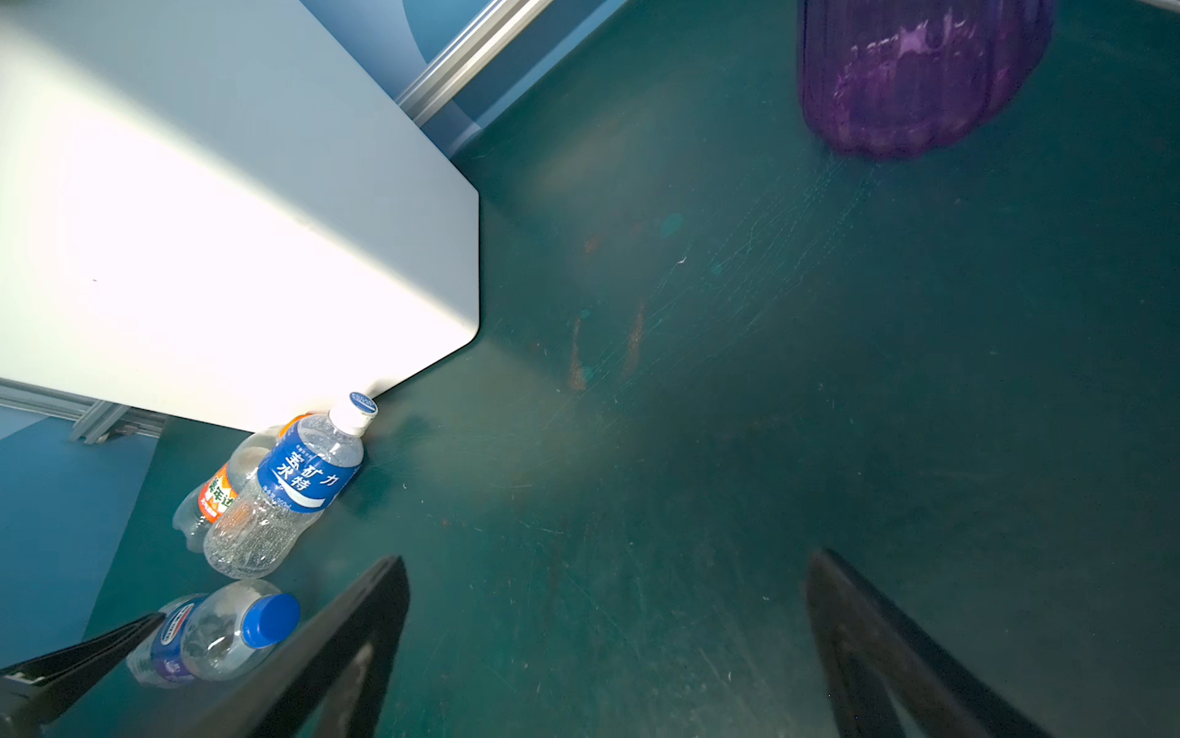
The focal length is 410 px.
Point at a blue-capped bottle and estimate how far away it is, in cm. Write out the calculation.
Pixel: (309, 467)
Opposite edges: (263, 459), (323, 510)
Apparent span = √((323 − 263)² + (510 − 459)²) = 79 px
Physical span ≈ 5.9 cm
Distance = focal length × physical span / apparent span = 410 × 5.9 / 79 = 30.6 cm
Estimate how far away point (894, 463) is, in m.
0.175
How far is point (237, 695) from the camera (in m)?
0.060
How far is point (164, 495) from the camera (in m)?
0.583
